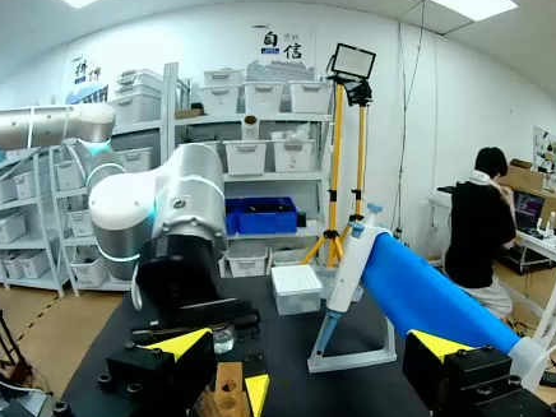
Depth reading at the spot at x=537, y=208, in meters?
1.23 m

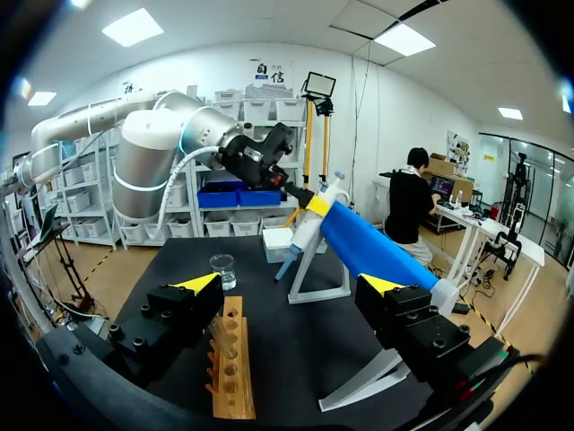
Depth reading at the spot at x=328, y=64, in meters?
2.01 m

